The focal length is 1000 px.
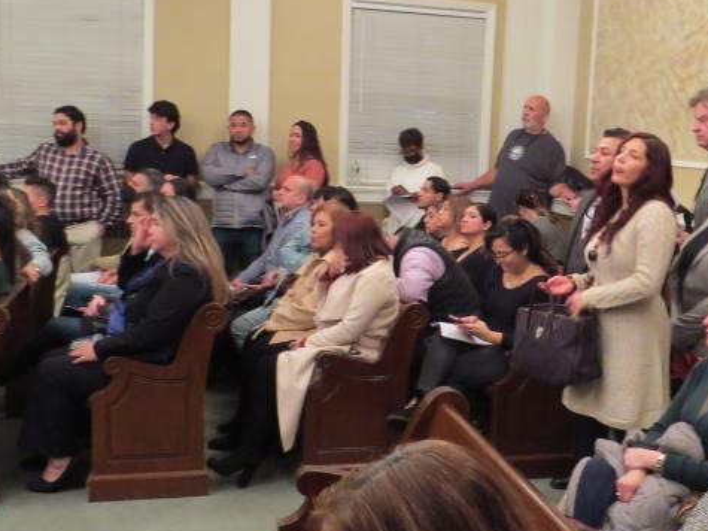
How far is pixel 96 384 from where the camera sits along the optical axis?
158 inches

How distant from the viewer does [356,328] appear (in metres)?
4.00

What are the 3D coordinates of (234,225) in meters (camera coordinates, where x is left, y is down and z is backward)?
(0.85, -0.28, -7.44)

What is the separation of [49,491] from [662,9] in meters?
4.72

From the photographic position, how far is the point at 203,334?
3921mm

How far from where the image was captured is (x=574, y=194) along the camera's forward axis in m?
6.85

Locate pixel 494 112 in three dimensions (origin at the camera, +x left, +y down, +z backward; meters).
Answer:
(-1.14, -1.24, -8.09)

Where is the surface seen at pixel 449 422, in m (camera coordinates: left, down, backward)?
(-0.25, 0.41, -2.61)

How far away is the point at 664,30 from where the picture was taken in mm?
6380

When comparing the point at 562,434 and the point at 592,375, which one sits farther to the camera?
the point at 562,434

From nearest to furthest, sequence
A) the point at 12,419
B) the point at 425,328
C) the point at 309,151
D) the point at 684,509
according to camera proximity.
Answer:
the point at 684,509 → the point at 425,328 → the point at 12,419 → the point at 309,151

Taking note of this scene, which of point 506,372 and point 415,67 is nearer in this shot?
point 506,372

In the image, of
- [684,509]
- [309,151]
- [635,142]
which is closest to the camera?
[684,509]

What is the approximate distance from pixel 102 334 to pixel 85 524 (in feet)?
2.92

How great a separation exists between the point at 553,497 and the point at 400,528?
319 cm

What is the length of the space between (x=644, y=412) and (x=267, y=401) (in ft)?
5.05

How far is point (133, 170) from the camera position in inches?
290

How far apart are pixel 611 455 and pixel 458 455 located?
166 centimetres

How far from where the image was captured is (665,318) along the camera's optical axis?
3.59m

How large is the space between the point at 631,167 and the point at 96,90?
5.10 meters

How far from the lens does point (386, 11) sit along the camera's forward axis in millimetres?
7819

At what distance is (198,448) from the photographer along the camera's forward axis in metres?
4.04

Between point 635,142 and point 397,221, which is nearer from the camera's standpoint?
point 635,142
